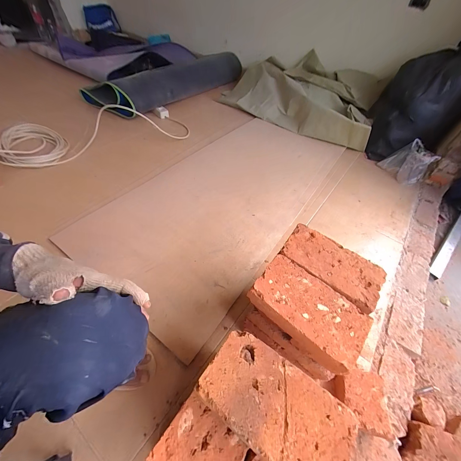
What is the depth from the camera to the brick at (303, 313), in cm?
38.2
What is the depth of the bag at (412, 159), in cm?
101.5
